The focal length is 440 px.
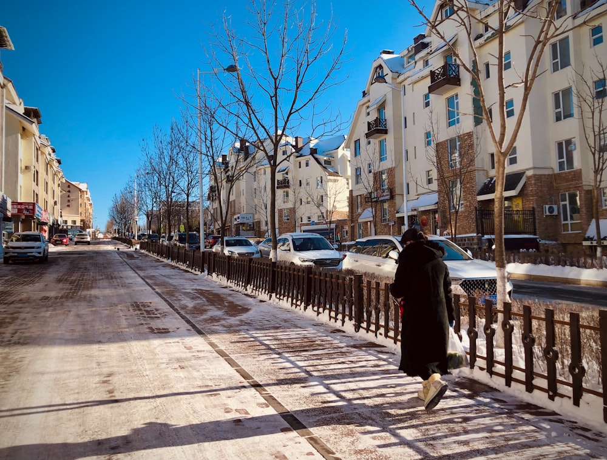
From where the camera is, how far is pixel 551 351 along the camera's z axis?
161 inches

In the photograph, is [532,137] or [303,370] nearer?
[303,370]

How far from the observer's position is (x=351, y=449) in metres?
3.34

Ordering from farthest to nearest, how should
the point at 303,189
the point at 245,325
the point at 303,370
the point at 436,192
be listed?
the point at 303,189 > the point at 436,192 > the point at 245,325 > the point at 303,370

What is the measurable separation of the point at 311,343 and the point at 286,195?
181ft

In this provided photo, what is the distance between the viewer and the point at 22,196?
44.8 meters

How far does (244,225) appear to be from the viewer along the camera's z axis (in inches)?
2852

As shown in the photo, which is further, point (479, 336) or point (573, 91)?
point (573, 91)

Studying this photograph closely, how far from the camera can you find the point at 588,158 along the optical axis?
75.9 ft

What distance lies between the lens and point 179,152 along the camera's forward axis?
28.2m

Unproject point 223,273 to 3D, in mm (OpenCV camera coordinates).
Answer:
(-3080, 1662, 16734)

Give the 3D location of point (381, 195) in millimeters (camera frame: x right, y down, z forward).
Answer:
(6655, -2926, 37281)

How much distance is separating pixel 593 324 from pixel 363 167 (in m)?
35.1

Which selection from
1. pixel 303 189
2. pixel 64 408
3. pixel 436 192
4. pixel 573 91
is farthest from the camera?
pixel 303 189

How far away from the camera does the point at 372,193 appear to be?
3528 centimetres

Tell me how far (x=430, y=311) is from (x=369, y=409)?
111cm

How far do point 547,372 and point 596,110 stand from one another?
2278 centimetres

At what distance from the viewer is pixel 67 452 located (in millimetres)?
3250

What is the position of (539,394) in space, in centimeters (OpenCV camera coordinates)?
(235, 164, 435)

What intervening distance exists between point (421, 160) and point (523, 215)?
10507 millimetres

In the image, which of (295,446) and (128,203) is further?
(128,203)

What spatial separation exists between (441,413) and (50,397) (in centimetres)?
384

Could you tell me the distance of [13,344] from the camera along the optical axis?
6586 millimetres
